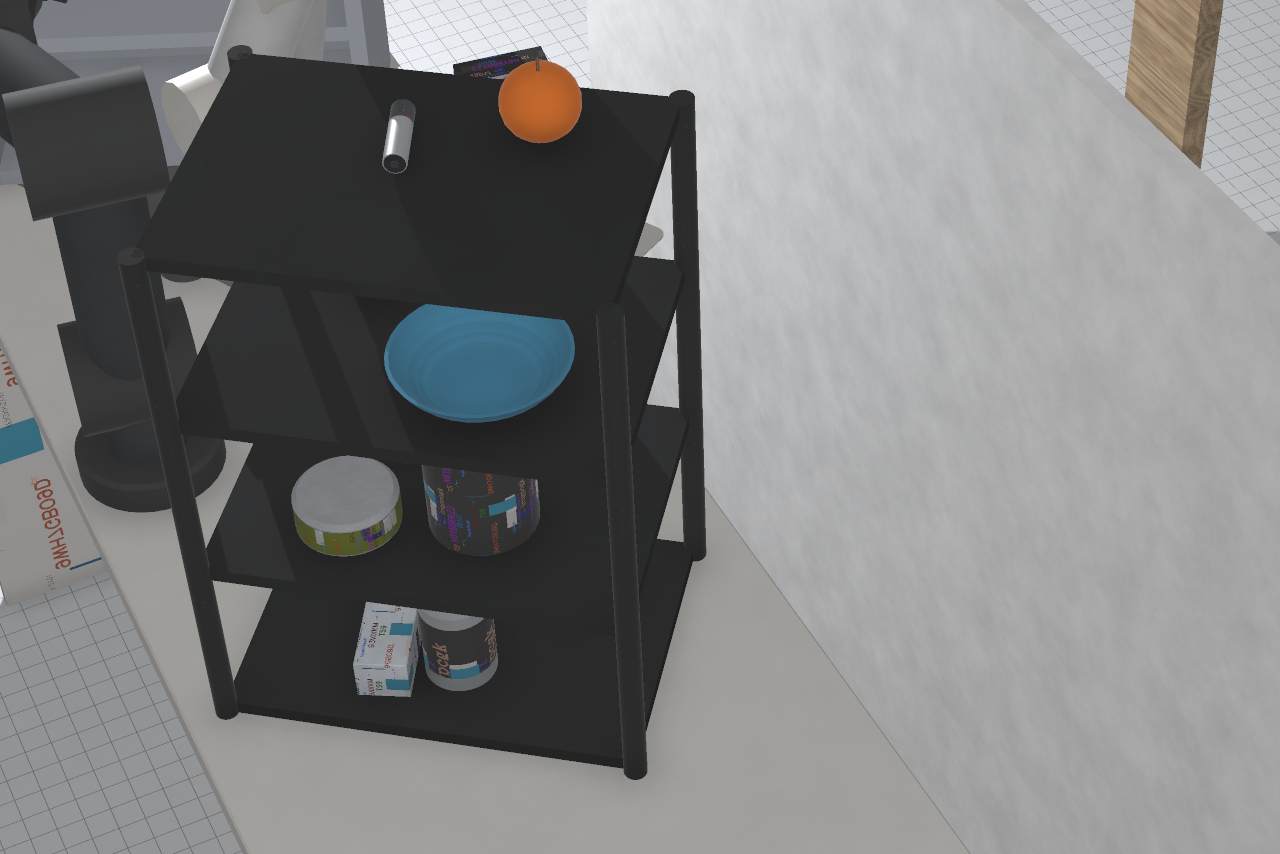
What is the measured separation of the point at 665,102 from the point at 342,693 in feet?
1.886

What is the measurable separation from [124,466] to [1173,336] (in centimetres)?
91.7

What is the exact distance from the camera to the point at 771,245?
295.9 centimetres

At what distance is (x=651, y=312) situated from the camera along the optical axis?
2.098 m

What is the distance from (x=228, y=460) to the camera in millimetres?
2472

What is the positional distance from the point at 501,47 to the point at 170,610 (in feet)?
7.493

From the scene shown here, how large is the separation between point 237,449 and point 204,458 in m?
0.061

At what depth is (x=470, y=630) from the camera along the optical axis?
2.202m

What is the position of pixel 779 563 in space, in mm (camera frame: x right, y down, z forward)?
(167, 163, 3279)

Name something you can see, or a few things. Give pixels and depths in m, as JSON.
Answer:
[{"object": "battery", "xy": [399, 136], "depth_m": 1.979}]

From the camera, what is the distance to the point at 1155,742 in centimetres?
249.3

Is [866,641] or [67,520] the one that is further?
[67,520]

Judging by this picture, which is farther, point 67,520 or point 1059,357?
point 67,520

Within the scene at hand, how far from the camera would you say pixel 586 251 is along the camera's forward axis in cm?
190.6

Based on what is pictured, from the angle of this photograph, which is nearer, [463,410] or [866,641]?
[463,410]

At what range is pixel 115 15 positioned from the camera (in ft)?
8.773

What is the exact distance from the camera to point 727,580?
234.4 cm

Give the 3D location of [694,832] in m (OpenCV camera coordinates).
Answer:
(0.043, 0.318, 2.150)
